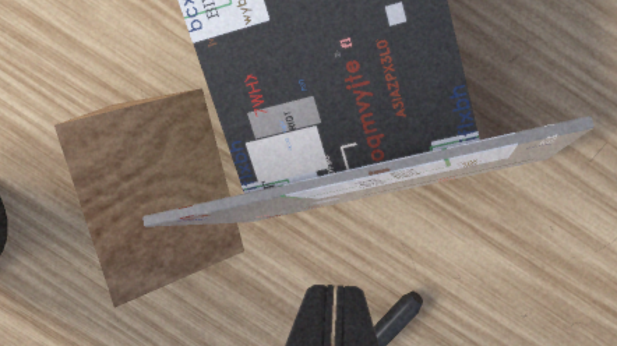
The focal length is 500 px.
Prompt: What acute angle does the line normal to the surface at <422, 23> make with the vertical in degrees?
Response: about 0°

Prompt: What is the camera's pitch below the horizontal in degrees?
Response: about 67°

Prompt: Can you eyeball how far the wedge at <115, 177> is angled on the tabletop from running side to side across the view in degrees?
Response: about 78°

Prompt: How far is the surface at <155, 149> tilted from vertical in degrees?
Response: about 49°

